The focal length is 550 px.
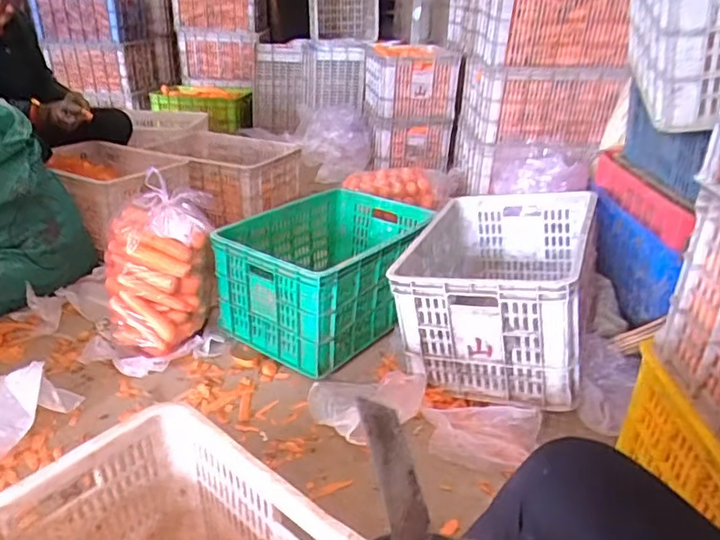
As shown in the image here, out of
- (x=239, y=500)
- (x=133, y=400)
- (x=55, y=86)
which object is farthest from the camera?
(x=55, y=86)

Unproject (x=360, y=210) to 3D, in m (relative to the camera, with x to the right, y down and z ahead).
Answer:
(0.000, -0.170, 1.575)

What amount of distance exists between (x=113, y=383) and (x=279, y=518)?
69.5 centimetres

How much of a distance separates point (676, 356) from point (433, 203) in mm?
1157

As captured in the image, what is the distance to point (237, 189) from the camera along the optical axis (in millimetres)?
1865

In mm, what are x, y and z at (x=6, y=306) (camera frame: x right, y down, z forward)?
(-886, 92, 1328)

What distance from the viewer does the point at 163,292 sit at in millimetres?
1202

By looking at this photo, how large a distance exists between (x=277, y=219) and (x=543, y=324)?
72.0 cm

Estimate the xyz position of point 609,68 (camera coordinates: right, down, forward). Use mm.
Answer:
(810, -658, 1863)

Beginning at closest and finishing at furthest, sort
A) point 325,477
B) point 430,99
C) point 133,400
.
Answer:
point 325,477
point 133,400
point 430,99

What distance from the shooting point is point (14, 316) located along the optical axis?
1331mm

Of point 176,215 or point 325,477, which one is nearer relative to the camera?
point 325,477

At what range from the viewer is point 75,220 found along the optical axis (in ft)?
4.96

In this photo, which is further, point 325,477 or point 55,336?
point 55,336

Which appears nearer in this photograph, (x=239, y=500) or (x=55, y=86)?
(x=239, y=500)

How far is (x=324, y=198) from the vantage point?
158.6cm

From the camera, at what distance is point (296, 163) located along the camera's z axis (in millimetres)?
2037

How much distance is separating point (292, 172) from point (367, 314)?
0.89 metres

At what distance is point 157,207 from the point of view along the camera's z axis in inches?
49.25

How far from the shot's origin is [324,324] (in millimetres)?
1161

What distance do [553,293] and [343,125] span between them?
6.626 ft

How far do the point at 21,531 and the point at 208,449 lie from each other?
8.59 inches

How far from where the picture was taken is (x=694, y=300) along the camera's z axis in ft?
2.53
